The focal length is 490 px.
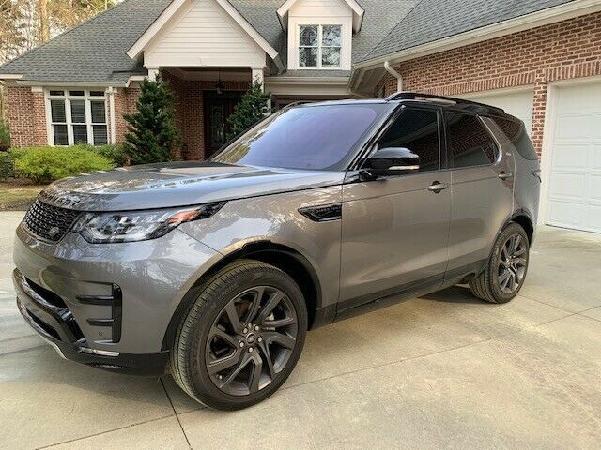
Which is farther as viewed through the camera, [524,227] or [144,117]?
[144,117]

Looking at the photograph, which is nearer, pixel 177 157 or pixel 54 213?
pixel 54 213

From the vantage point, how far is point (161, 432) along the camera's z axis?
2504 mm

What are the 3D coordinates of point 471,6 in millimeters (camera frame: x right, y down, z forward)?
(3786, -4844, 10867)

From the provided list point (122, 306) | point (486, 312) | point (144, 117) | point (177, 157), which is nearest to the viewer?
point (122, 306)

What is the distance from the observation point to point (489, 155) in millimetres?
4188

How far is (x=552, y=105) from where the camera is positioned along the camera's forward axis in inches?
329

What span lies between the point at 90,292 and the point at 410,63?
1103 centimetres

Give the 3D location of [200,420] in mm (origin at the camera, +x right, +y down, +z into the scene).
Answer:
(-531, 1040, 2613)

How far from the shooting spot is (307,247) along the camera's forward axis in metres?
2.81

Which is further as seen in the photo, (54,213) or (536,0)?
(536,0)

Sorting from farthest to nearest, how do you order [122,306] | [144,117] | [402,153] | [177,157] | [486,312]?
1. [177,157]
2. [144,117]
3. [486,312]
4. [402,153]
5. [122,306]

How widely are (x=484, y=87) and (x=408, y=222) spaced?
7305 millimetres

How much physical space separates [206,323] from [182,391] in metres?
0.71

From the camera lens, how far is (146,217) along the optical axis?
2.37 m

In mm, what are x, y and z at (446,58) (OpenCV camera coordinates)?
(3136, -3579, 10562)

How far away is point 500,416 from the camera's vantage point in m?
2.69

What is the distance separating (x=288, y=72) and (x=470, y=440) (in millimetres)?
16876

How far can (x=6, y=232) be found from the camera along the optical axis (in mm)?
7848

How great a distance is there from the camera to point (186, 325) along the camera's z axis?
2.42 meters

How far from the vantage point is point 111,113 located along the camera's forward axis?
16344 mm

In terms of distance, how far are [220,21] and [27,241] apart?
1449cm

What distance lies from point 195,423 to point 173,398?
0.31 m
